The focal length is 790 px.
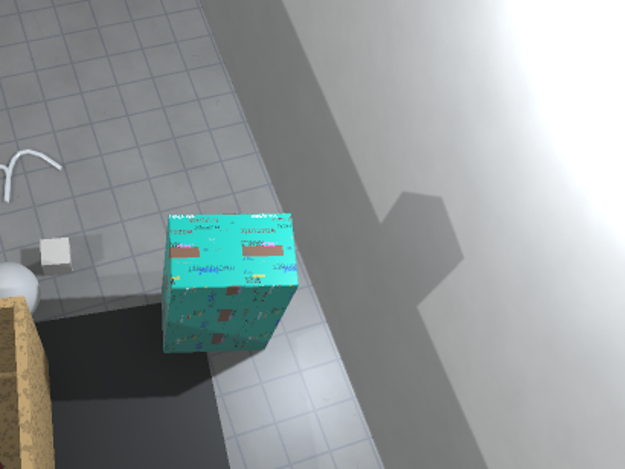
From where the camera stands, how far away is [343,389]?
29.00 inches

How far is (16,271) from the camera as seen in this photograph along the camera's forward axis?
0.662 m

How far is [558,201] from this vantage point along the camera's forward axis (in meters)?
0.624

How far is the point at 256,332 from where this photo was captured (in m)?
0.683

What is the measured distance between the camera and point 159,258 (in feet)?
2.469

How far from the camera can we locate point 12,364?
65.4cm

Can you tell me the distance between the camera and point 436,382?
2.947ft

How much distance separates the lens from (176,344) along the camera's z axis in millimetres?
693
